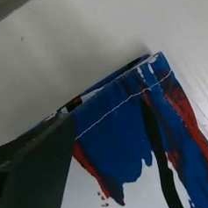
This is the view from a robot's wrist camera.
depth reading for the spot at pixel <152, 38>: 22 cm.
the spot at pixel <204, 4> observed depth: 21 cm.
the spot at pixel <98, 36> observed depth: 21 cm.
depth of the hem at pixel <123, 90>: 21 cm.
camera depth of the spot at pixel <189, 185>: 22 cm.
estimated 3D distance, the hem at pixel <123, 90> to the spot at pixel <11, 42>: 7 cm.
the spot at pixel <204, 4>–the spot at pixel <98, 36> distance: 7 cm.
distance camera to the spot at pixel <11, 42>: 22 cm.
